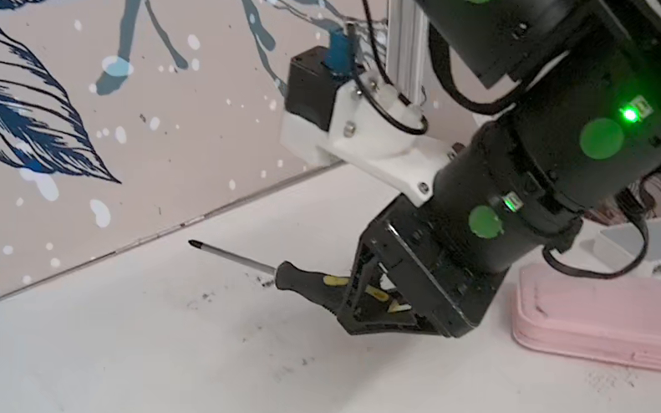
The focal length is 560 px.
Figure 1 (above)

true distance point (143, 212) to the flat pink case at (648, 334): 49.9 centimeters
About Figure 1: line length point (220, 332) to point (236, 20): 35.0 centimeters
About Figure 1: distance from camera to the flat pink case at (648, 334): 40.6 centimeters
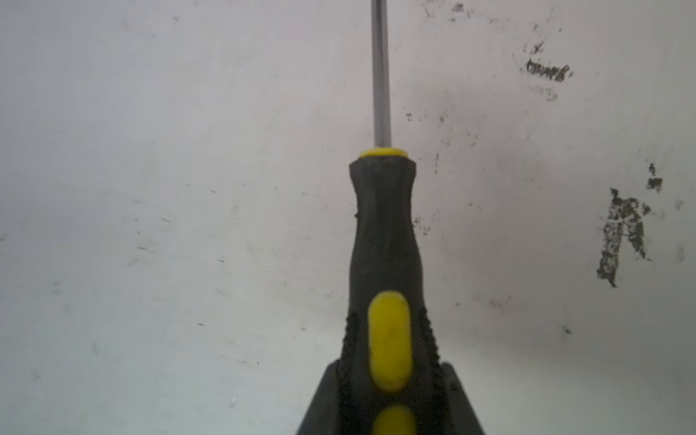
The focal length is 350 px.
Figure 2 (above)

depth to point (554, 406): 15.8 centimeters
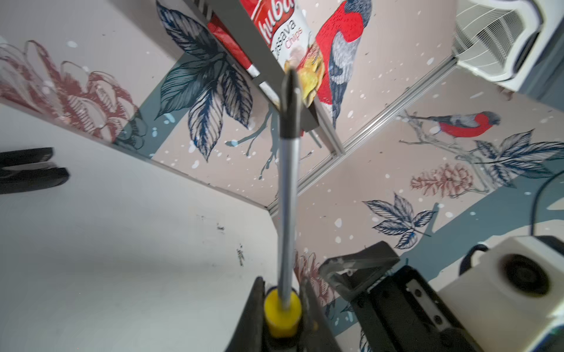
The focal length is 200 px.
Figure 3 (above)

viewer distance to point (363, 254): 16.7 centimeters
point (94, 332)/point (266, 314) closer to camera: point (266, 314)
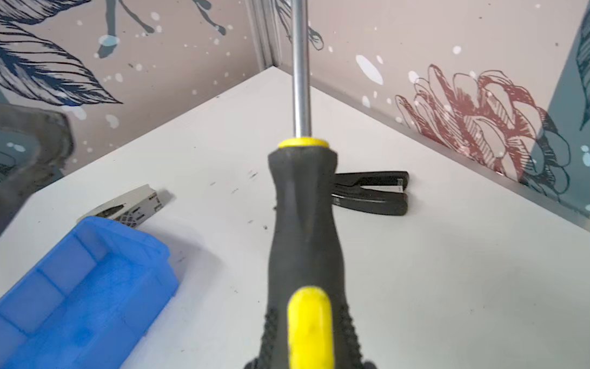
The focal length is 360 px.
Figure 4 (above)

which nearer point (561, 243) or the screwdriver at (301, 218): the screwdriver at (301, 218)
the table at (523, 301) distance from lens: 36.1 centimeters
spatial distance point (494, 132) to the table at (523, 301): 22.3 centimeters
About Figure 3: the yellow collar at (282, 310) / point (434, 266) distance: 74.0 centimeters
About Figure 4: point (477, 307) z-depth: 36.4 centimeters
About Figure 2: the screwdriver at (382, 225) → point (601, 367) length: 14.7 centimeters
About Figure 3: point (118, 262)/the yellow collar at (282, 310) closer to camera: the yellow collar at (282, 310)
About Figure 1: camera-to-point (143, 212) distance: 62.5 centimeters
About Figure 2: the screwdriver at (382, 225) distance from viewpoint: 8.8 centimeters
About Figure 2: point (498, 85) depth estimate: 18.2 centimeters
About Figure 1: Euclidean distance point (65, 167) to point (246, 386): 29.4 centimeters
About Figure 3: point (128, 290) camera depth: 29.4 centimeters
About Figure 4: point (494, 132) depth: 48.8 centimeters
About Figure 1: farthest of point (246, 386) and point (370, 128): point (246, 386)
